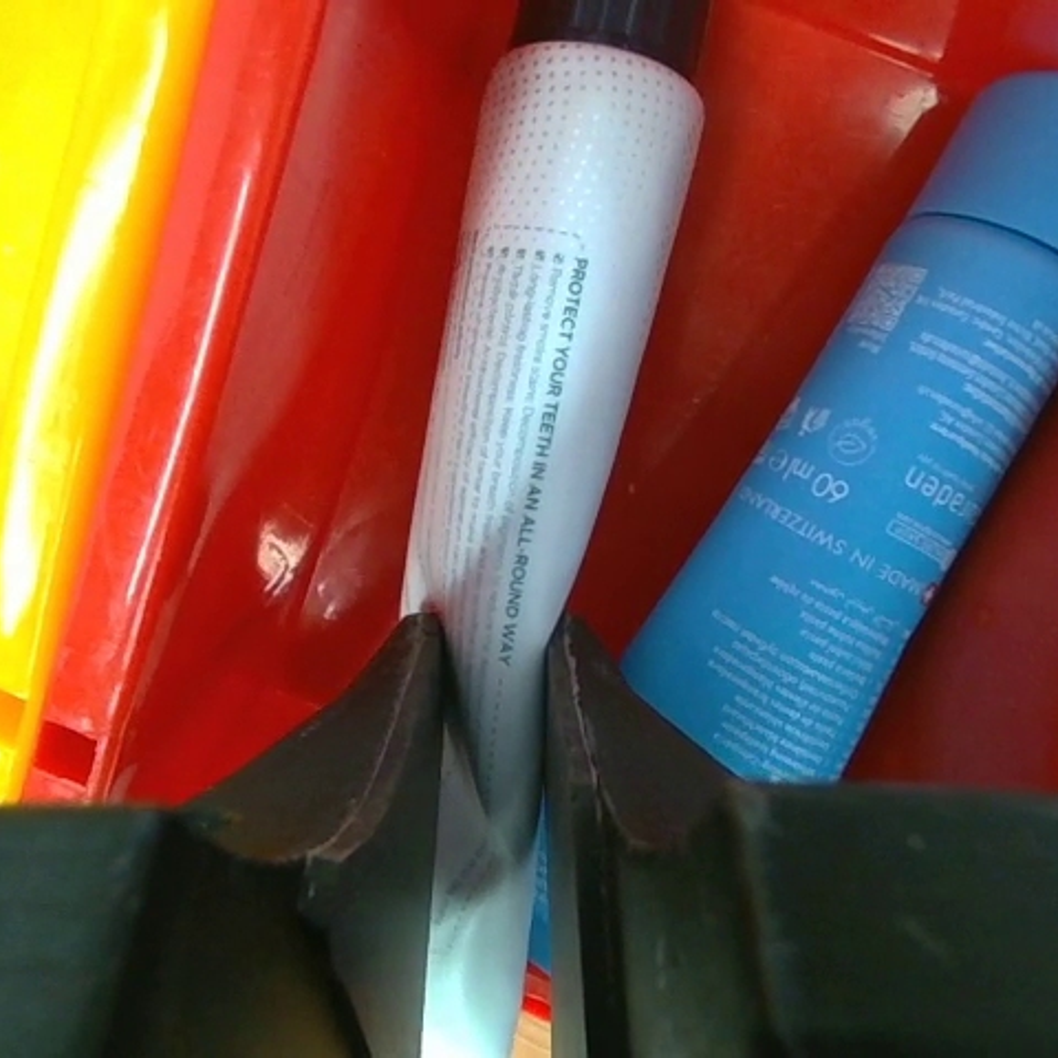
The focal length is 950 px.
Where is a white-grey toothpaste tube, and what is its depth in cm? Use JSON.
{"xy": [591, 111], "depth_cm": 12.2}
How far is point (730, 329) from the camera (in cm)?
15.8
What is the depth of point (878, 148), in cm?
14.8
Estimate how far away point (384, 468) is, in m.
0.166
